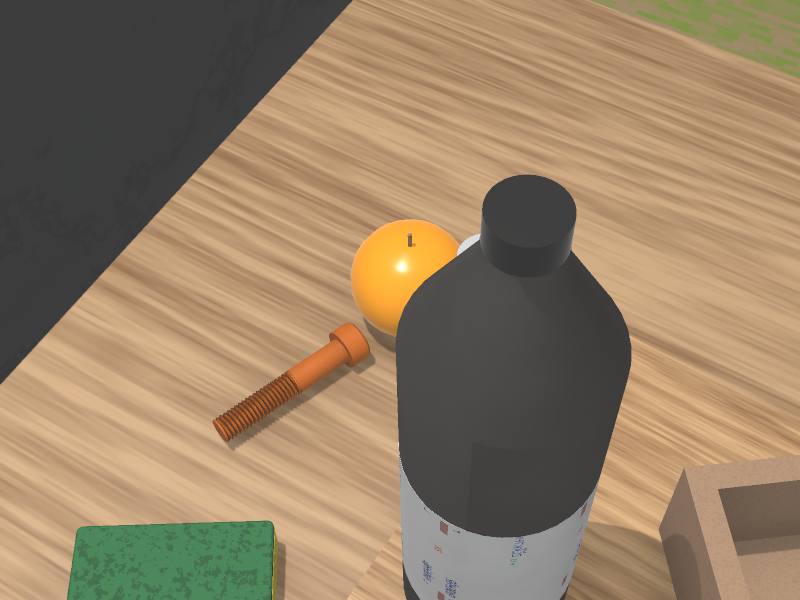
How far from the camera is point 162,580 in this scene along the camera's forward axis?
0.598 metres

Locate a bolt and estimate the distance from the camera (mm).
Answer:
(296, 380), 675 mm

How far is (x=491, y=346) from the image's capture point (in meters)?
0.390

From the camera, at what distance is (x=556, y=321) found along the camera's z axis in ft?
1.266

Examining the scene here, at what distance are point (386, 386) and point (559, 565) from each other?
203mm

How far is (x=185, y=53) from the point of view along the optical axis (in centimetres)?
79.3

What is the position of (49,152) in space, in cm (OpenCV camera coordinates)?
(-21.5, -9.1, 70.9)

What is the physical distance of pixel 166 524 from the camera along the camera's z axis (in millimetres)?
616

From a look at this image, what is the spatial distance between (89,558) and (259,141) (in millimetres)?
326

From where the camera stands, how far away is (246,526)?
614 mm

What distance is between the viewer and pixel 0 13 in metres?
0.622

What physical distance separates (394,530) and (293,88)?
1.154 feet

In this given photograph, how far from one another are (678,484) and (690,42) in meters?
0.401

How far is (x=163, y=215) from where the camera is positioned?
771mm

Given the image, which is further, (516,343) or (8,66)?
(8,66)

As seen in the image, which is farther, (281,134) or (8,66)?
(281,134)

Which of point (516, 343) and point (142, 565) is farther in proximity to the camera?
point (142, 565)

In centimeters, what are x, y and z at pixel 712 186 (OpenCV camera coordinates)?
(21.1, -7.7, 77.9)
